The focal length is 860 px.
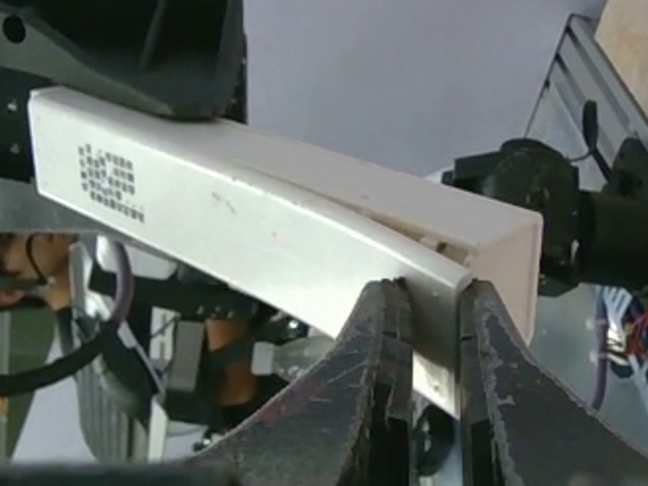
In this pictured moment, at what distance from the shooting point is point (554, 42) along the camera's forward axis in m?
0.800

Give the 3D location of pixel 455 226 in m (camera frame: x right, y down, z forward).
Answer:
(0.024, -0.003, 0.152)

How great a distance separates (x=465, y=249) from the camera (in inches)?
5.71

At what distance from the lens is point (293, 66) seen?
81.5cm

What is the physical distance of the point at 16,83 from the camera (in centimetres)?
28.5

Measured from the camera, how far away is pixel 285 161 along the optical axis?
0.604 ft

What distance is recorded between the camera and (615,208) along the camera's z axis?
538 millimetres

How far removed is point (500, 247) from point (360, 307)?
0.112 ft

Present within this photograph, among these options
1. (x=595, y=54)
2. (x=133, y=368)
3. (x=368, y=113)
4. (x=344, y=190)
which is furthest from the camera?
(x=368, y=113)

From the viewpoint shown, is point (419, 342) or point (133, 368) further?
point (133, 368)

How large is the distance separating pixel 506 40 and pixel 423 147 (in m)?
0.140

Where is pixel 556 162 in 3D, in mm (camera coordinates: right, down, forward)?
(145, -49, 514)

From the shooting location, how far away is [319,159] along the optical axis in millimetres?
185

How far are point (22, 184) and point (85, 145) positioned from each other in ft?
0.222

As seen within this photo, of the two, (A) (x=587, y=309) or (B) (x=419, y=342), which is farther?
(A) (x=587, y=309)

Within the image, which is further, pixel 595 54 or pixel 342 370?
pixel 595 54

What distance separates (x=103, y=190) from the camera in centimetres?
22.0

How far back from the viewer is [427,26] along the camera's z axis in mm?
791

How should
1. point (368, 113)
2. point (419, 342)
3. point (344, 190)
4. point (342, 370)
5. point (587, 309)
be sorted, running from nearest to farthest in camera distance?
point (342, 370) → point (419, 342) → point (344, 190) → point (587, 309) → point (368, 113)

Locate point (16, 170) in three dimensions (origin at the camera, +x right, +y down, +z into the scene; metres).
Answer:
(-0.099, -0.024, 0.297)

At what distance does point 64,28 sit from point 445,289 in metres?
0.173

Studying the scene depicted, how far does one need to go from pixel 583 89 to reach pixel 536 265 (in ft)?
2.046

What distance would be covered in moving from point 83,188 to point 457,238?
116 mm
